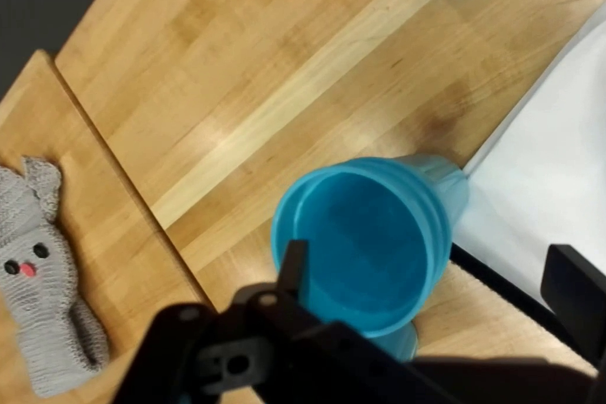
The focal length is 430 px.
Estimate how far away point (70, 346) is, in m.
0.45
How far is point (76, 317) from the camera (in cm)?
47.5
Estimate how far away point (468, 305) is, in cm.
32.0
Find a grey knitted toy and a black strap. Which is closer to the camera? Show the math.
Grey knitted toy: at (33, 294), depth ≈ 48.1 cm
Black strap: at (502, 286), depth ≈ 29.8 cm
Depths: 29.8 < 48.1
Closer to the camera: black strap
